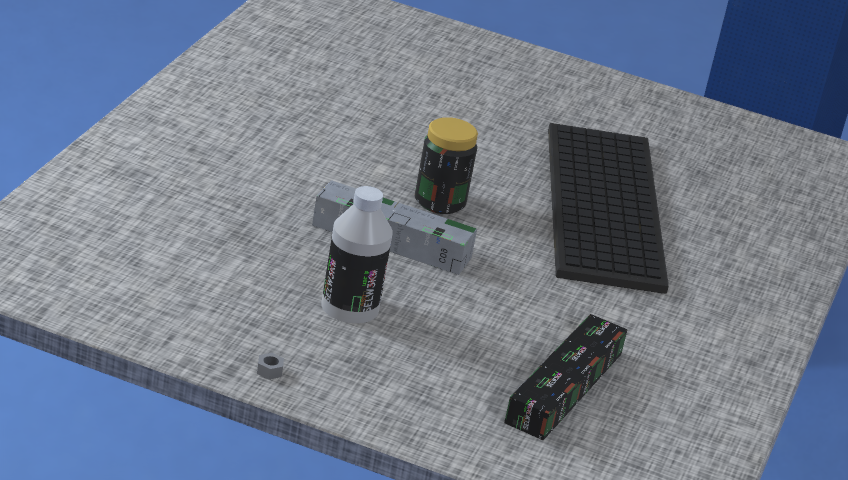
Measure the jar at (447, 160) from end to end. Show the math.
Real span ≈ 11.5 cm
Edge pixels: (438, 213), (455, 118)
Span in the image = √((455 - 438)² + (213 - 118)²) = 97 px
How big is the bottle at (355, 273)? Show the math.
Real span ≈ 15.2 cm
Edge pixels: (347, 322), (370, 187)
Span in the image = √((370 - 347)² + (322 - 187)²) = 137 px
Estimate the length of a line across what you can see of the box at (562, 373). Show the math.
Real span ≈ 5.3 cm
Edge pixels: (547, 359), (584, 393)
Span in the image = √((584 - 547)² + (393 - 359)²) = 50 px
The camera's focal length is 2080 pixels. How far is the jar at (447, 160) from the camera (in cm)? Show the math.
Distance = focal length × real span / span in the image = 2080 × 11.5 / 97 = 246.6 cm
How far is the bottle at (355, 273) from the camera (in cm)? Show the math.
Distance = focal length × real span / span in the image = 2080 × 15.2 / 137 = 230.8 cm
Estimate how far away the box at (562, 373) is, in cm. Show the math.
Distance = focal length × real span / span in the image = 2080 × 5.3 / 50 = 220.5 cm
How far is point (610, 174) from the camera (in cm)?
258.6
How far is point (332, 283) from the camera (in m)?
2.229
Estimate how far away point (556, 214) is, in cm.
248.4
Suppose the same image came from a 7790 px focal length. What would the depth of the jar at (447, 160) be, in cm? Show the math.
Distance = focal length × real span / span in the image = 7790 × 11.5 / 97 = 923.6 cm
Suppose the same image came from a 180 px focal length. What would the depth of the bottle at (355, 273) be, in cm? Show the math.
Distance = focal length × real span / span in the image = 180 × 15.2 / 137 = 20.0 cm
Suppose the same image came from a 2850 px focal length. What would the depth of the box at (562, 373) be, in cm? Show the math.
Distance = focal length × real span / span in the image = 2850 × 5.3 / 50 = 302.1 cm
